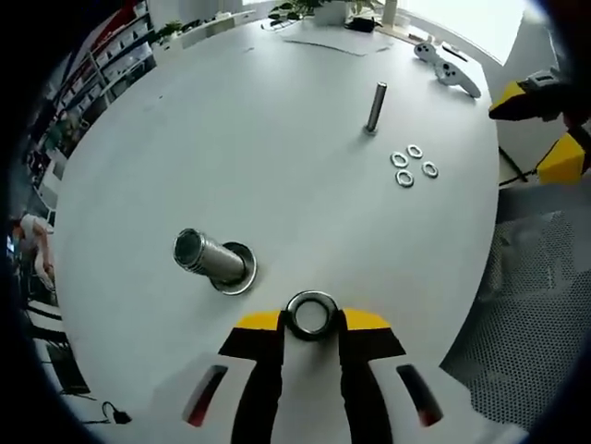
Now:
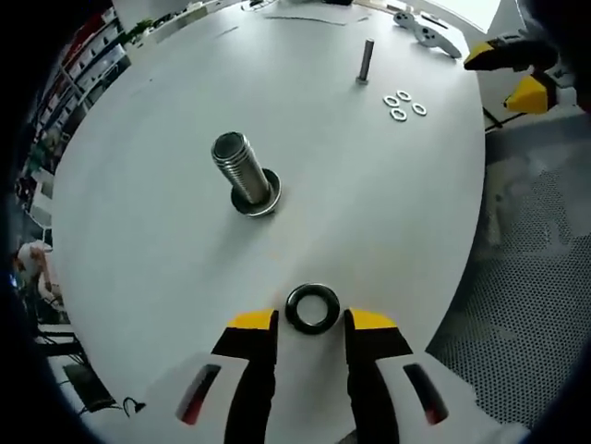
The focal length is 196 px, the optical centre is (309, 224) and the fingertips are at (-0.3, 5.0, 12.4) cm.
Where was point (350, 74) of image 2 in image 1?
[359, 121]
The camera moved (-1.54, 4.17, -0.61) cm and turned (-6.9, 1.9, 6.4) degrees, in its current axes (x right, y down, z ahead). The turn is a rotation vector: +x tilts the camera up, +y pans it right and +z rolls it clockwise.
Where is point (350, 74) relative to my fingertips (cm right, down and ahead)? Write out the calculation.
Match in image 1: (359, 121)
Lens distortion: too large to triangulate
Depth by eye ≈ 18.8 cm
Right of the camera ≈ 5.2 cm
Down from the camera ≈ -18.8 cm
Offset = (right, down, depth) - fingertips = (5.2, -18.8, 18.8) - (-0.3, 5.0, 12.4) = (5.5, -23.8, 6.4) cm
Between the fingers? no
